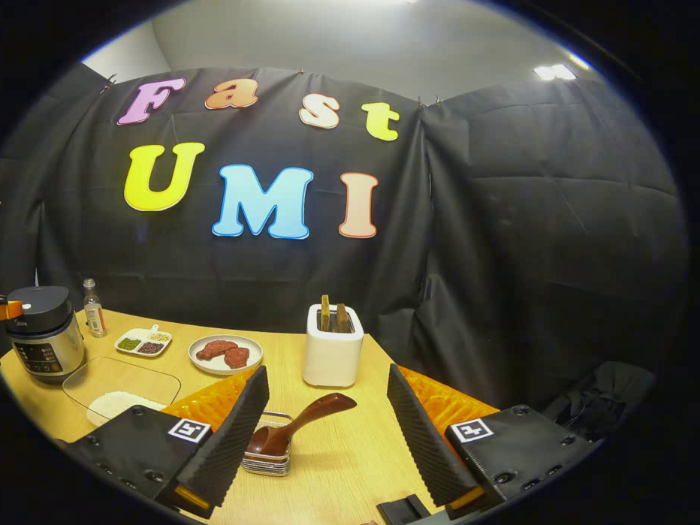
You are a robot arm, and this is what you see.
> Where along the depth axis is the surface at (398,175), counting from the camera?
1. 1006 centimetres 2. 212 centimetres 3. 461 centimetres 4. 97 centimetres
4
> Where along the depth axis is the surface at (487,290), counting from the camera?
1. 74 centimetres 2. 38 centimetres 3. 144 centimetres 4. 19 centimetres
1
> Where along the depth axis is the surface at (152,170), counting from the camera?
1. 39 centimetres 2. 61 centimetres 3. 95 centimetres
2
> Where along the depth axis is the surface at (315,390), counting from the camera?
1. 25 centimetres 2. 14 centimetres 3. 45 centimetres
3
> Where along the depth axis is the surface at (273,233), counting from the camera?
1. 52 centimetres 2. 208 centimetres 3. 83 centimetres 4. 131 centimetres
3
